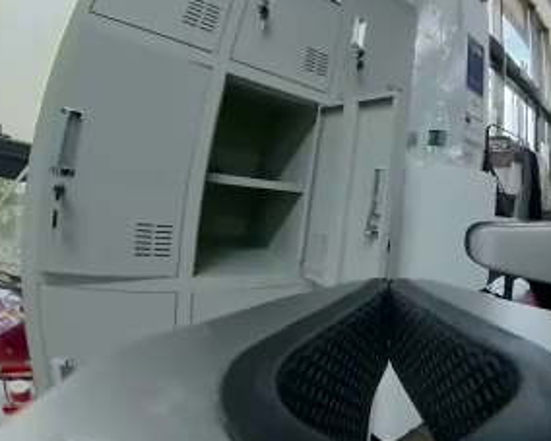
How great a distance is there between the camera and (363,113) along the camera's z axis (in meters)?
0.567

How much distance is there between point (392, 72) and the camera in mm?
756

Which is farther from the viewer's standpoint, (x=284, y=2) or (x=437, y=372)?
(x=284, y=2)

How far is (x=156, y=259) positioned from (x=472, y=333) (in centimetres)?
59.3

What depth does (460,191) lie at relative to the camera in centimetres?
88.1

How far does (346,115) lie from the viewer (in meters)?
0.597

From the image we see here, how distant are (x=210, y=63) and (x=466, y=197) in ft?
3.014

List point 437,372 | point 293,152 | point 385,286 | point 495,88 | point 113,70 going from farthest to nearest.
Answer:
1. point 495,88
2. point 293,152
3. point 113,70
4. point 385,286
5. point 437,372

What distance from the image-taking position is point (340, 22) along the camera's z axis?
65.0 cm

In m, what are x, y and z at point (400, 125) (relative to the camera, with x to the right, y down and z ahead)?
(0.227, -0.172, 0.488)

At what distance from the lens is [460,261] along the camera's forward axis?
937mm

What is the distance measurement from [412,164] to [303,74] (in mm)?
452

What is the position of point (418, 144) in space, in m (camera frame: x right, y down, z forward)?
(0.457, -0.236, 0.853)

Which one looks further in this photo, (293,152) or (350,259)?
(293,152)

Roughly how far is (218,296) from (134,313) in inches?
6.52

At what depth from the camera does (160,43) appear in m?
0.508

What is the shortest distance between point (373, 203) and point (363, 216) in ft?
0.121

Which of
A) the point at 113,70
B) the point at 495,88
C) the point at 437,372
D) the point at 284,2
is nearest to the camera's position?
the point at 437,372

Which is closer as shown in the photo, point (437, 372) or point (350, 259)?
point (437, 372)

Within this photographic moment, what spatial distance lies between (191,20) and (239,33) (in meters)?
0.105

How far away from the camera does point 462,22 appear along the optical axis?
1.512 m

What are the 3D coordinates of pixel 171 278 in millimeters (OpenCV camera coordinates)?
(-202, 115, 610)

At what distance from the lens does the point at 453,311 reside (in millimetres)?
75
